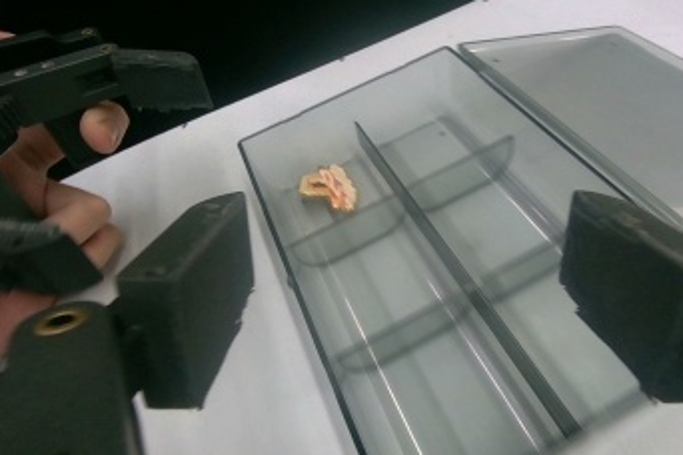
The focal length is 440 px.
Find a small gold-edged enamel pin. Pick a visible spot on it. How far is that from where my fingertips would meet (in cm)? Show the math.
Where the fingertips would meet: pixel (411, 246), depth ≈ 11.2 cm
Small gold-edged enamel pin: pixel (326, 184), depth ≈ 23.7 cm
Ahead = object depth − fingertip depth = 23.7 − 11.2 = 12.5 cm
Right of the fingertips ≈ -3.6 cm
Down from the fingertips ≈ -2.6 cm
Distance = √(ahead² + right² + down²) = √(12.5² + (-3.6)² + (-2.6)²) = 13.3 cm
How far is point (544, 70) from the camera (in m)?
0.274
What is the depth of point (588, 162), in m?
0.169
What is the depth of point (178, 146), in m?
0.306
